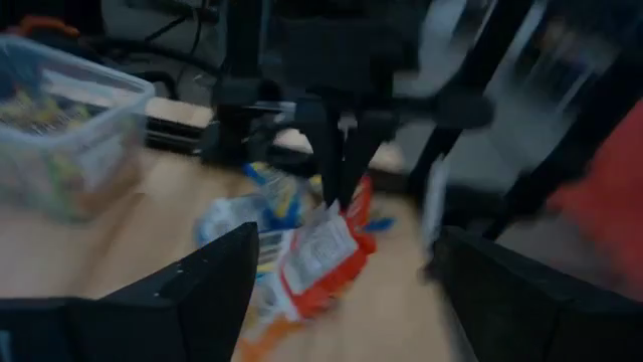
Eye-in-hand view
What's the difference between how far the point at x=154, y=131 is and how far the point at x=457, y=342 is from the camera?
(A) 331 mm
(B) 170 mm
(B) 170 mm
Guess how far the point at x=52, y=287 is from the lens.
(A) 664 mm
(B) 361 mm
(B) 361 mm
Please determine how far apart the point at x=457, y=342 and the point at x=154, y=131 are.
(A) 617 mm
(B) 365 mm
(A) 617 mm
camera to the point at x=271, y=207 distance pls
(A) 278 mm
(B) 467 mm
(B) 467 mm
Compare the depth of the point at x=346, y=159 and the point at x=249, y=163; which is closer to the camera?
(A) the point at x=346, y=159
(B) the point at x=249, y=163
(A) the point at x=346, y=159
